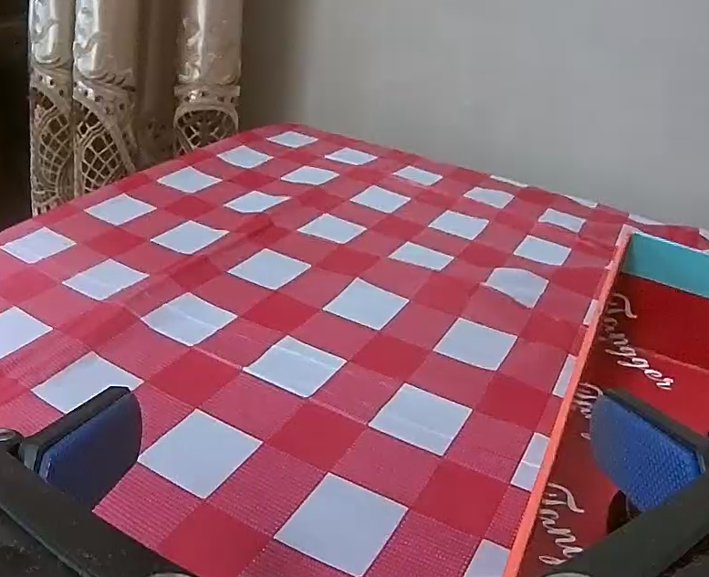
The z-distance from the camera to the surface at (9, 94) is six hundred fifteen millimetres.
The z-distance from the camera to the surface at (485, 28) is five hundred twenty-seven millimetres.
The z-distance from the camera to the surface at (266, 447) is two hundred thirty-six millimetres.
The z-distance from the camera to the surface at (688, 198) is four hundred ninety-seven millimetres.
The z-distance from the camera to the surface at (459, 238) is four hundred twelve millimetres.
The z-distance from the camera to the surface at (19, 403) is two hundred thirty-five millimetres.
The surface at (346, 341) appears at a camera distance of three hundred two millimetres.
